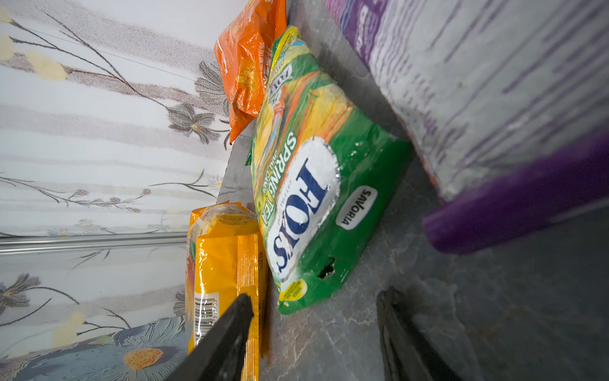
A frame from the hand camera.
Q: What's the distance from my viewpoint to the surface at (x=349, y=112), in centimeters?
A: Around 9.1cm
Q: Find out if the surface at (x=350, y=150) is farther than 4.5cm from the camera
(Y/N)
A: Y
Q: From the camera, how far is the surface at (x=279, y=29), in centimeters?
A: Around 21.4cm
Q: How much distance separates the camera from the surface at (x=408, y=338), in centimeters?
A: Around 7.3cm
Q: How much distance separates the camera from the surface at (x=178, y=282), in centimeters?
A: Around 70.7cm
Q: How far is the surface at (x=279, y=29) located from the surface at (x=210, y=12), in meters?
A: Around 0.159m
